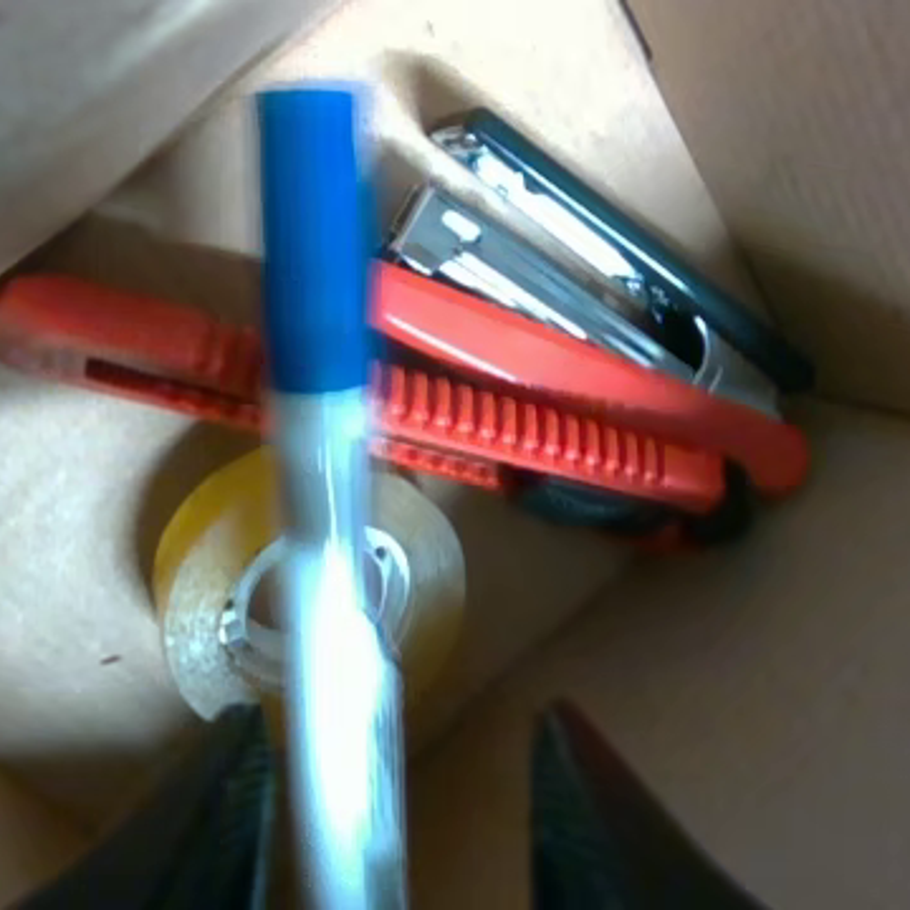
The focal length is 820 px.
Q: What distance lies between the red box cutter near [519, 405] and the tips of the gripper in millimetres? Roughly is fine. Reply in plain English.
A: Distance is 68 mm.
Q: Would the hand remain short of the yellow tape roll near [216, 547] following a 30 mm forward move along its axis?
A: yep
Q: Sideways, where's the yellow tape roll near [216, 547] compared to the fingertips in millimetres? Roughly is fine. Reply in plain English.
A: 29 mm left or so.
